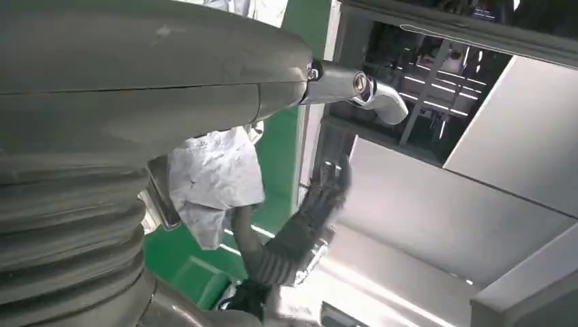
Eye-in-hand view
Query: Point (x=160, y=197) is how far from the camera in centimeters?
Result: Approx. 35.4 centimetres
